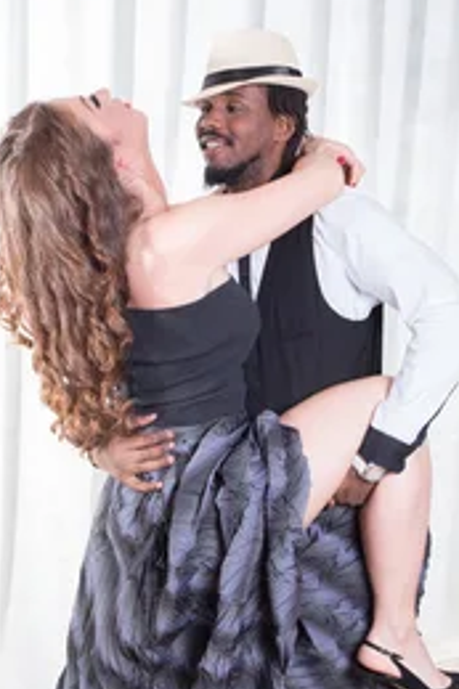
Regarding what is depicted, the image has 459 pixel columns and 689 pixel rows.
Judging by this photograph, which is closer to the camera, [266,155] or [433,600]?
[266,155]

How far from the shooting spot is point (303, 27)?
3642 millimetres

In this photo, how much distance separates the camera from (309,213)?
2.27 metres

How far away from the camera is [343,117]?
3.74 metres

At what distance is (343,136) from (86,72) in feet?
2.38

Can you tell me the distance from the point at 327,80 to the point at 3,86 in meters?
0.88

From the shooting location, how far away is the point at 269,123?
8.42 feet

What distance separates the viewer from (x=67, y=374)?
222 centimetres

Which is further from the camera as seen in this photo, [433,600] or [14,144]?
[433,600]

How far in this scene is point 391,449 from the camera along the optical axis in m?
2.27

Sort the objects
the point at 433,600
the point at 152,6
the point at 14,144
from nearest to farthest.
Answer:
the point at 14,144 < the point at 152,6 < the point at 433,600

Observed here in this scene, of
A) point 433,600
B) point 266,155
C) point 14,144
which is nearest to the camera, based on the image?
point 14,144

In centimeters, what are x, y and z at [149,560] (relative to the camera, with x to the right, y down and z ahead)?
(-12, 34, 230)

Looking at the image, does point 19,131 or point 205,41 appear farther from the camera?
point 205,41

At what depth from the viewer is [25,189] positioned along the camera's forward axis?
6.95 ft

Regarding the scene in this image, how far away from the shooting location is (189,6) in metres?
3.47

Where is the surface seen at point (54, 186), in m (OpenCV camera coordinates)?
(-0.25, -0.22, 2.11)

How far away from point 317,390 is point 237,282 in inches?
9.2

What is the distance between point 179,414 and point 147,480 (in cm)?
11

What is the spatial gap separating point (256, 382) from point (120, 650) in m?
0.52

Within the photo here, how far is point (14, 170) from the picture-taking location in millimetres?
2133

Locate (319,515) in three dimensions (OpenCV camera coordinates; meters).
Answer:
(0.14, 0.27, 2.35)

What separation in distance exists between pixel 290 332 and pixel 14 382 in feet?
3.45
